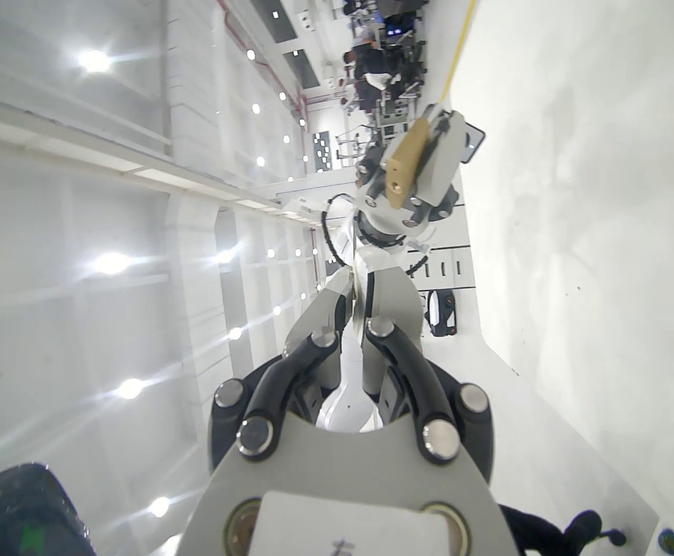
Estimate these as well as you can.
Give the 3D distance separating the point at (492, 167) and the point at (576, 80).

About 21.4 cm.

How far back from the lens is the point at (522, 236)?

35.1 cm from the camera.

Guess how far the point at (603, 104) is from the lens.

That's 18.5 cm.

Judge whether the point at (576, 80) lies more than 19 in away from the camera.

no

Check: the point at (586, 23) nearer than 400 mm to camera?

yes

